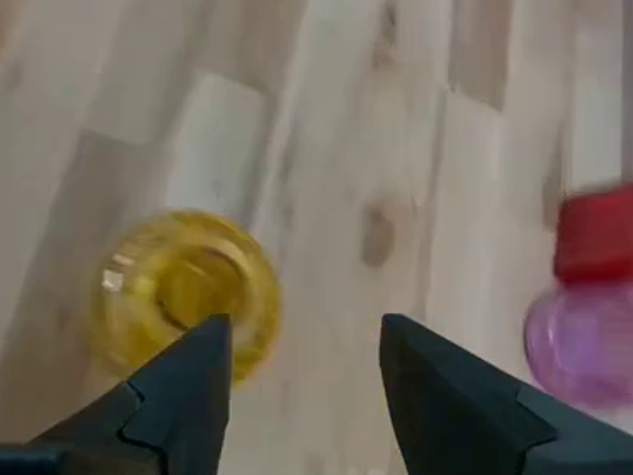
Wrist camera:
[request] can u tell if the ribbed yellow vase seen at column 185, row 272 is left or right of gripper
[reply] Left.
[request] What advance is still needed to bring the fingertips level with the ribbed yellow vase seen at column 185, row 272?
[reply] 40 millimetres.
